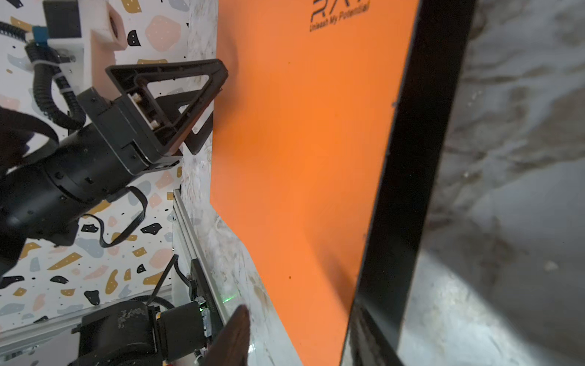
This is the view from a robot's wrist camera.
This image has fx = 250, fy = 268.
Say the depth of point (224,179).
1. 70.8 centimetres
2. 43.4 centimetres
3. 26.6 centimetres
3. 26.6 centimetres
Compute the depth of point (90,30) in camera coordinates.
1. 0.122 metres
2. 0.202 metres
2. 0.202 metres
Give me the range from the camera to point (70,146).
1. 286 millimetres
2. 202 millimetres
2. 202 millimetres
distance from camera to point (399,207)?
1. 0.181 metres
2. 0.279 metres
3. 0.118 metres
3. 0.118 metres
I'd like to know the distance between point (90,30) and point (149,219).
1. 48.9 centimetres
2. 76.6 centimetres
1. 48.9 centimetres
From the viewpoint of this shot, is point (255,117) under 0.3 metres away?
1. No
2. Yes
2. Yes
